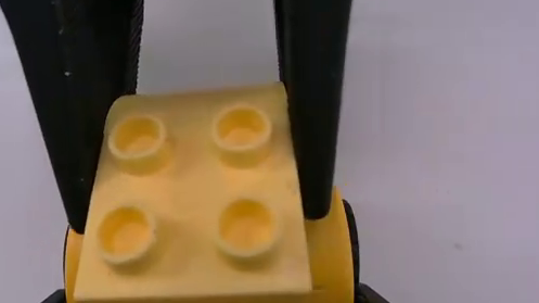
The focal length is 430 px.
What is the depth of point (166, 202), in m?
0.067
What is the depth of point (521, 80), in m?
0.138
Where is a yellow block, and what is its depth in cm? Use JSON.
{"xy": [195, 243], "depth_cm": 6.3}
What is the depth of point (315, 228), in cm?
7.9
